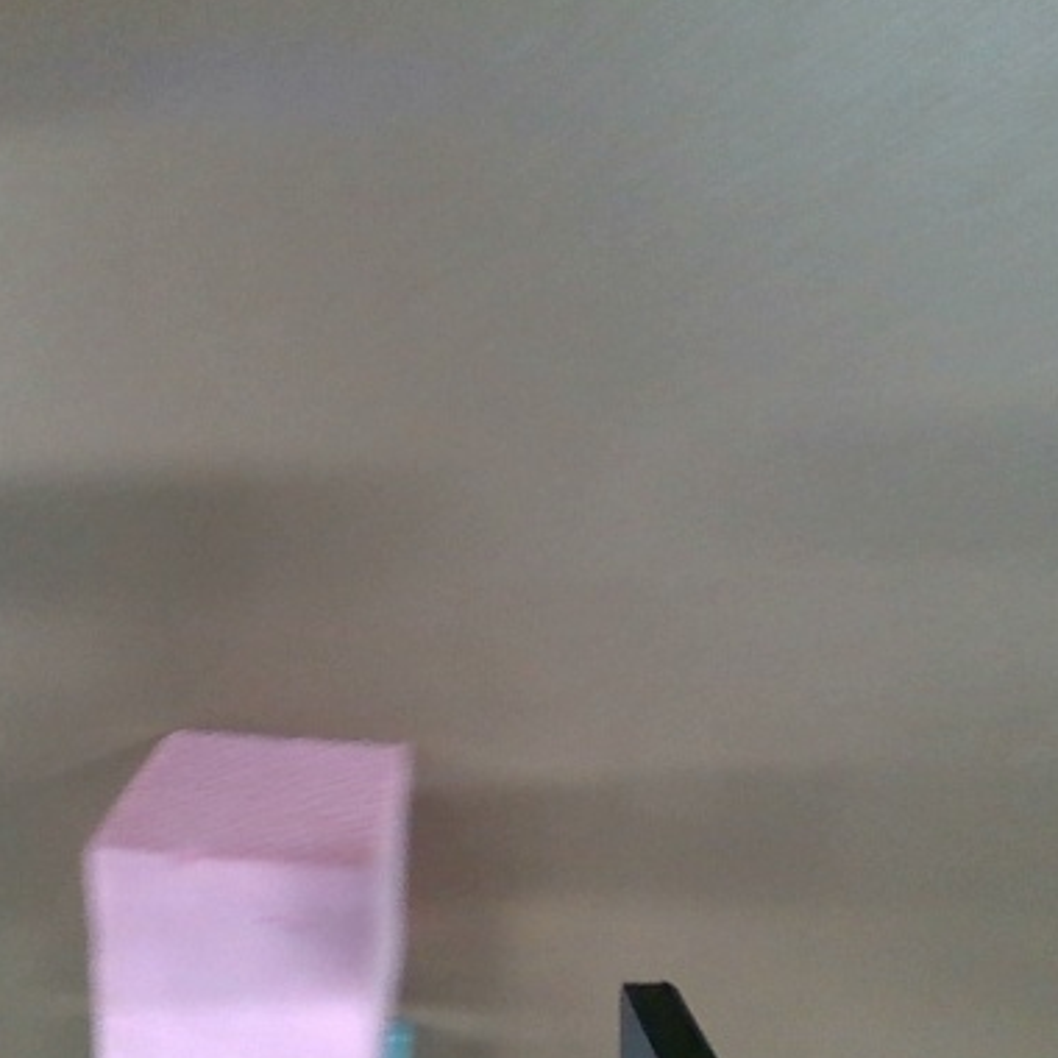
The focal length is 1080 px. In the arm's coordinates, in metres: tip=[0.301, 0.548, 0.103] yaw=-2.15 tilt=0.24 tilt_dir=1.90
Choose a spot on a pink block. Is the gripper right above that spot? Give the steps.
Pink block: at (246, 861)
Where the gripper would land: (361, 833)
Error right in the picture ≈ -0.020 m
Error up in the picture ≈ -0.002 m
Picture right, in the arm's axes = (cos(yaw), sin(yaw)) = (cos(-2.15), sin(-2.15)) = (-0.547, -0.837)
Picture up, in the arm's axes = (-sin(yaw), cos(yaw)) = (0.837, -0.547)
Move = error right × picture right + error up × picture up = -0.020 × (-0.547, -0.837) + (-0.002) × (0.837, -0.547) = (0.009, 0.018) m
Target = tip + move = (0.301, 0.548) + (0.009, 0.018) = (0.310, 0.566) m
Distance to move = √(0.009² + 0.018²) = 0.02012 m
Lined up (within 0.02 m)? 0.02012 ≥ 0.02, so no
